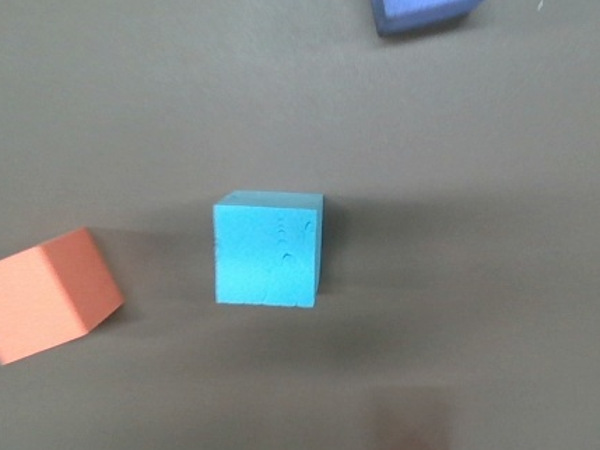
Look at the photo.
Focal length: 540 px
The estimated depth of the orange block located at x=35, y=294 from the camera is 32.5 cm.
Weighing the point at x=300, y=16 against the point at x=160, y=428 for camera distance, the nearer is the point at x=300, y=16.
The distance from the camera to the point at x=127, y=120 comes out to 36.4 cm.
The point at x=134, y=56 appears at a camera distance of 35.6 cm.
